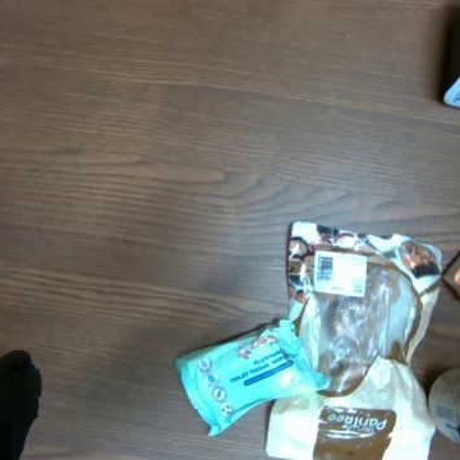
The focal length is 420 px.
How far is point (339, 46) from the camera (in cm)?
44.6
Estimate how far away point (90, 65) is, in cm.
42.4
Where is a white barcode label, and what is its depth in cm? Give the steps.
Location: (339, 267)
Endpoints: (314, 271), (365, 276)
Size in pixels = sqrt((365 - 314)**2 + (276 - 271)**2) = 51 px
Real size ~ 5.0 cm
Depth = focal length * real size / size in pixels = 420 * 5.0 / 51 = 41.2 cm
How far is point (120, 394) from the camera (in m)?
0.40
